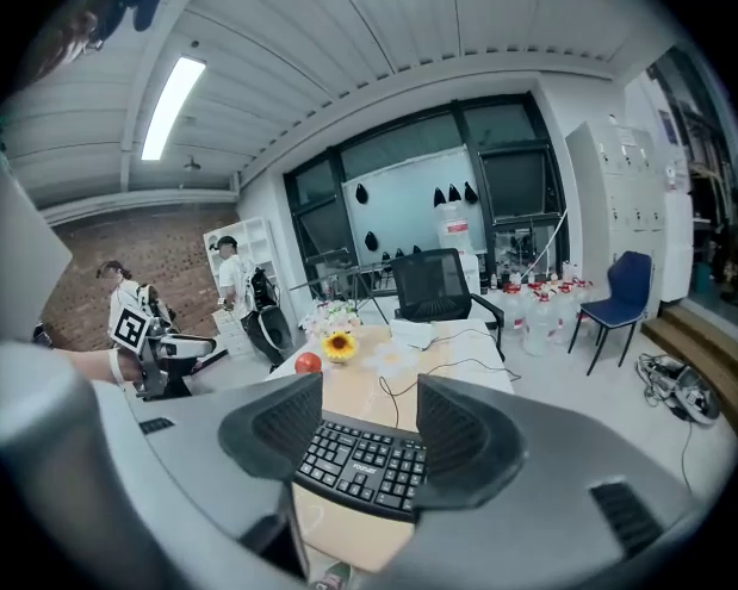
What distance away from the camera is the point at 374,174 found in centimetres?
201.5

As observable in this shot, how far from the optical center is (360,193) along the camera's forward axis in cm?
216.1

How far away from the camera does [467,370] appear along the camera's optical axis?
0.403 m

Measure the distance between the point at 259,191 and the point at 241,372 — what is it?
2702 mm

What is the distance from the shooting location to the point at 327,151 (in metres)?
2.069

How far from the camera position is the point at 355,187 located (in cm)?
216.1

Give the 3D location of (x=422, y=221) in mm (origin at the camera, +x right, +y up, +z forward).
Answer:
(635, 873, 1990)

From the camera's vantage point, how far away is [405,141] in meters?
1.784

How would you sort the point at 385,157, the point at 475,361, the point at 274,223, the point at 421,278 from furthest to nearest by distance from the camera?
1. the point at 274,223
2. the point at 385,157
3. the point at 421,278
4. the point at 475,361

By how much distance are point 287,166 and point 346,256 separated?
1.690 meters

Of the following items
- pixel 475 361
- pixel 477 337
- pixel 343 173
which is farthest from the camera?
pixel 343 173

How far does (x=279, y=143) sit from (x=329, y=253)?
1.754 m

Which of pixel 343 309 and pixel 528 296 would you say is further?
pixel 528 296

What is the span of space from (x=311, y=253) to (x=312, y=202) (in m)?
0.802

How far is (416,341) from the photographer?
55.0 cm

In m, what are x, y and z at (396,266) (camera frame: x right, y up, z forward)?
(0.188, 0.196, 1.217)

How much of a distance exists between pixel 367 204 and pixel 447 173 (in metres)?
1.045

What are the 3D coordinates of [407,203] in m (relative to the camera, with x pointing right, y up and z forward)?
(0.457, 1.100, 1.991)

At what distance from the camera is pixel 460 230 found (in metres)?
1.357

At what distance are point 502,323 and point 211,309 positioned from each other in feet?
11.771

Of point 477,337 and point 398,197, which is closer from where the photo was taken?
point 477,337

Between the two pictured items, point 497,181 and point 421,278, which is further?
point 497,181

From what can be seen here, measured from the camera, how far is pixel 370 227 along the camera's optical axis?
2270mm
